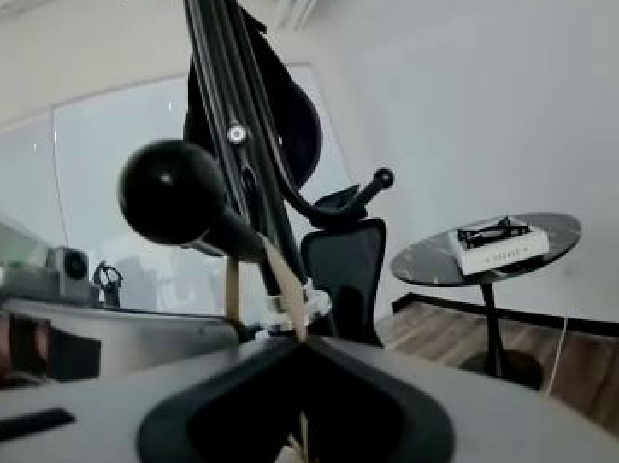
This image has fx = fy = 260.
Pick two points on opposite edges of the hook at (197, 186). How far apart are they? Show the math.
Physical size: about 2.2 cm
Endpoints: (186, 246), (205, 151)
Size in the image = sqrt((205 - 186)^2 + (246 - 151)^2) = 97 px
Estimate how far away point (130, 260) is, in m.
1.545
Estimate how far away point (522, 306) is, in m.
1.205
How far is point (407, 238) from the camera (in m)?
1.982
